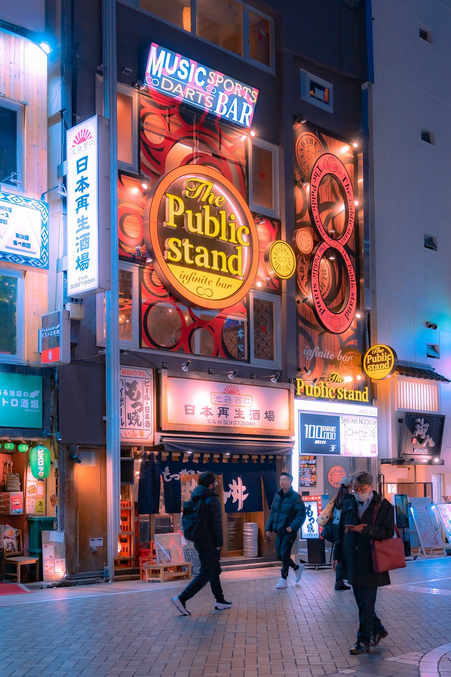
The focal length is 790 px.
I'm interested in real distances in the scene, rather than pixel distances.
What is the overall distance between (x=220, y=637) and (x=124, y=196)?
10555mm

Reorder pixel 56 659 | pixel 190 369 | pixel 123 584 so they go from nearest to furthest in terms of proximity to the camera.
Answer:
pixel 56 659
pixel 123 584
pixel 190 369

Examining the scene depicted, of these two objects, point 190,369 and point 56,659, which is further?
point 190,369

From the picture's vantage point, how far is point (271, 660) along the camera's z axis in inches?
326

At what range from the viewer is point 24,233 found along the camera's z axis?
50.9 feet

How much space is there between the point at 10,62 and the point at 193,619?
11.5 metres

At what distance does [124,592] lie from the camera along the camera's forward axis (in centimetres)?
1372

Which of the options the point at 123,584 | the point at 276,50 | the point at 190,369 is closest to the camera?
the point at 123,584

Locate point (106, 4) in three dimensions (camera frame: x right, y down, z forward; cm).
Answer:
(-258, -723, 1716)

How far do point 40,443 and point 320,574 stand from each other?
20.8 ft

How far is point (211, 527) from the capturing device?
11.0 meters

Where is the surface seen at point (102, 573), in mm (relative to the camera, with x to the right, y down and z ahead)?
(-2431, 4653, 15672)

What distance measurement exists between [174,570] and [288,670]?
318 inches

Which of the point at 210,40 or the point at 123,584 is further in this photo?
the point at 210,40

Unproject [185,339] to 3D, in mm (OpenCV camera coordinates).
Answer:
(-932, 16, 18297)

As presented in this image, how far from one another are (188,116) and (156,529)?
966 cm

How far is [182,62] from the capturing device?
60.3 feet

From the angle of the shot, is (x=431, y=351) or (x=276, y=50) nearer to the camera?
(x=276, y=50)

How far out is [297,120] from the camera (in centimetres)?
2183

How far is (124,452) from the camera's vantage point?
1669 centimetres

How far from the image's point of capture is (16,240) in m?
15.4

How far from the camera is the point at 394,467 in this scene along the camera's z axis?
24156 mm

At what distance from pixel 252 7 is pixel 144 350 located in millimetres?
10214
